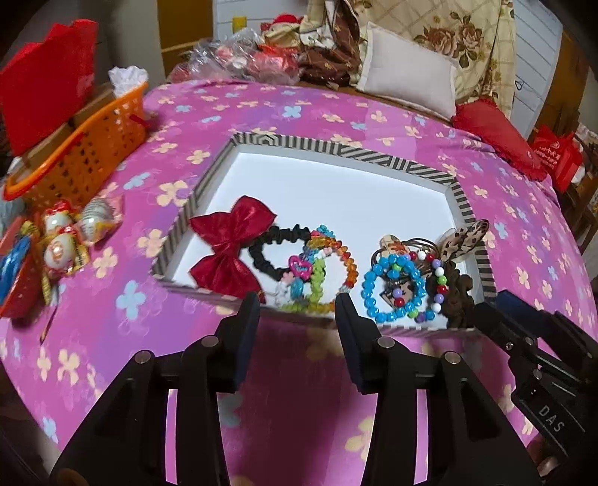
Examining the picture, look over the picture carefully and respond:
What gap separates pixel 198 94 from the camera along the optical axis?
1.553 ft

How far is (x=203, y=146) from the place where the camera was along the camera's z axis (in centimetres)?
33.2

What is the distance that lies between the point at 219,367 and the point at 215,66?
78.4 cm

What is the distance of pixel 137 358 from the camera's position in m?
0.062

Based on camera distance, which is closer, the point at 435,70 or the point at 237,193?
the point at 237,193

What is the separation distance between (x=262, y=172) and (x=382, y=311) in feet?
0.715

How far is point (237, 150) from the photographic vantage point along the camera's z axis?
0.300 m

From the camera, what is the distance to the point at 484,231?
177 mm

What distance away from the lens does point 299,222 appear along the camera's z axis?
244 millimetres

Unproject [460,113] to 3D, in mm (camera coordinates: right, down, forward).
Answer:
(619, -493, 592)

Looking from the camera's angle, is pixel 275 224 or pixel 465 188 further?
pixel 465 188

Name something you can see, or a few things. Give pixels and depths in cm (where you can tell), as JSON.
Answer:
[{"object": "rainbow bead bracelet", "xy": [336, 275]}, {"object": "striped-rim tray", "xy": [336, 150], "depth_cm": 28.5}, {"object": "black scrunchie", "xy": [276, 249], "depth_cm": 22.4}, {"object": "pink flowered cloth", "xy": [111, 307], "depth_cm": 17.4}, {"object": "pink heart charm", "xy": [299, 268], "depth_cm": 19.2}, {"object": "orange basket", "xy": [82, 150]}]

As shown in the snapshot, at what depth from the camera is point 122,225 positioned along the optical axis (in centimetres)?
23.2

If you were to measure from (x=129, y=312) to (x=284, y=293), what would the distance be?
6.12 inches

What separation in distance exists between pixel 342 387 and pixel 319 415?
1.16 inches

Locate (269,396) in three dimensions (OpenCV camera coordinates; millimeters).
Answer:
(-20, 117, 149)

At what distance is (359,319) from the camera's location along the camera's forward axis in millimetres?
94

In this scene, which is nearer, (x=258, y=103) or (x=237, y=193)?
(x=237, y=193)
